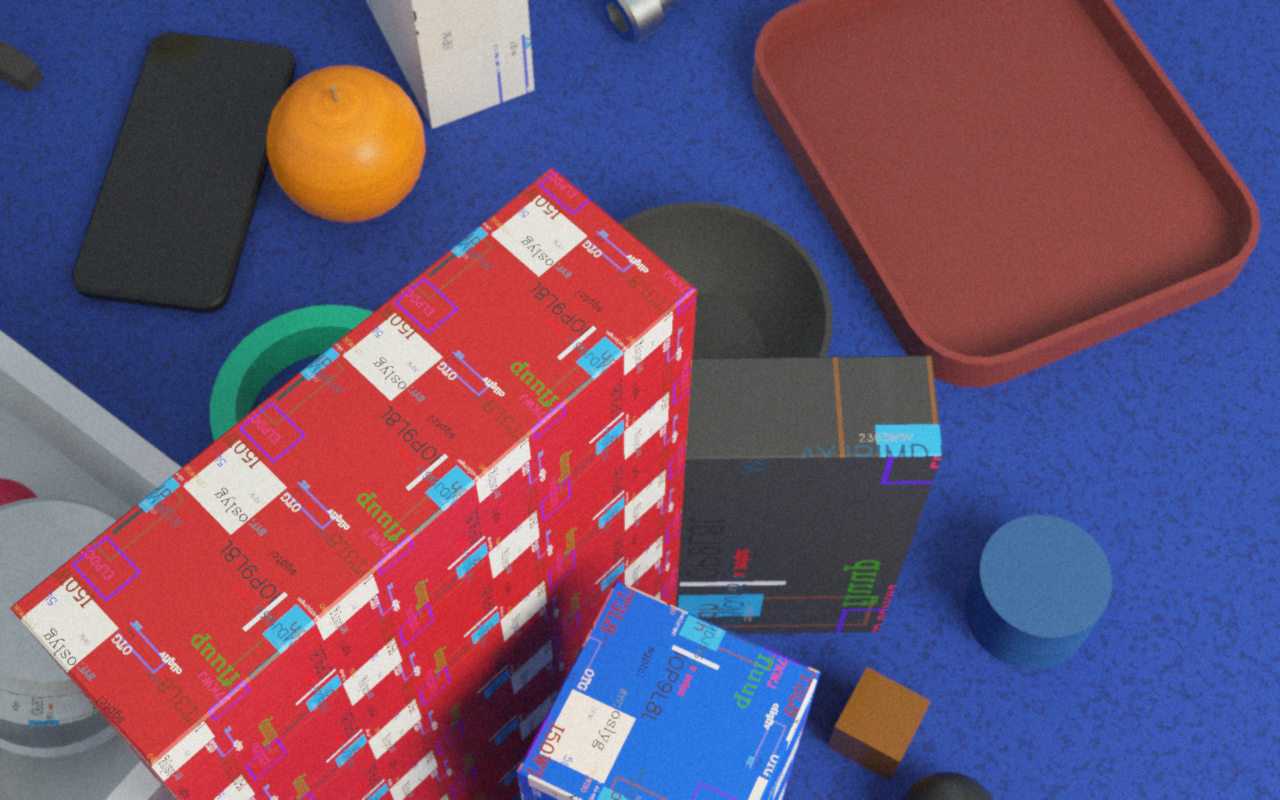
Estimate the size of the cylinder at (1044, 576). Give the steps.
Physical size ≈ 6.4 cm
Edge pixels: (993, 655), (1078, 527)
Size in the image = √((1078 - 993)² + (655 - 527)²) = 154 px
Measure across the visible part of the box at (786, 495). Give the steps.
Physical size ≈ 8.6 cm
Edge pixels: (683, 495), (928, 495)
Size in the image = 928 - 683 = 245 px
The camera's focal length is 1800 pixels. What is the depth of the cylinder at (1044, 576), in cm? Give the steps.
Distance = focal length × physical size / size in the image = 1800 × 6.4 / 154 = 74.8 cm
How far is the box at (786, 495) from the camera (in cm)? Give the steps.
Distance = focal length × physical size / size in the image = 1800 × 8.6 / 245 = 63.2 cm
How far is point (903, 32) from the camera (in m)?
0.901
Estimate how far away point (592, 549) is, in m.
0.583
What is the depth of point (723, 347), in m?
0.816
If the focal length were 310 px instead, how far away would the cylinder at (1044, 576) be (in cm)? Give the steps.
Distance = focal length × physical size / size in the image = 310 × 6.4 / 154 = 12.9 cm
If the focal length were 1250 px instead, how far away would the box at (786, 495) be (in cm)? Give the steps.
Distance = focal length × physical size / size in the image = 1250 × 8.6 / 245 = 43.9 cm
